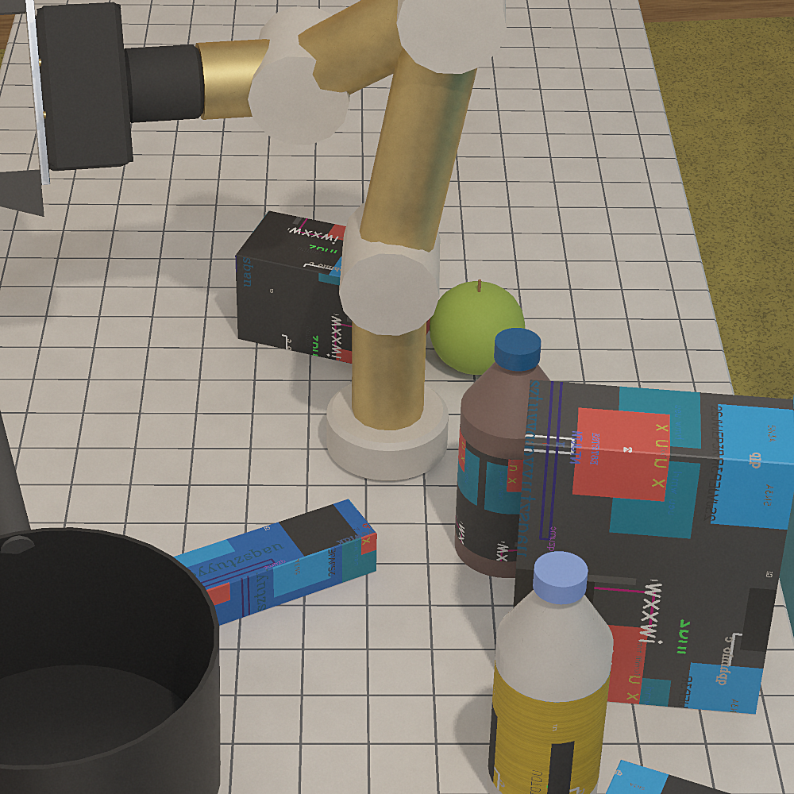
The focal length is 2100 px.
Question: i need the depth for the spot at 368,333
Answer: 4.8ft

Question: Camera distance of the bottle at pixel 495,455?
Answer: 4.5ft

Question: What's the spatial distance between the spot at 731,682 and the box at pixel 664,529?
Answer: 0.4ft

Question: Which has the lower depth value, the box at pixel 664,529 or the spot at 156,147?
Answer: the box at pixel 664,529

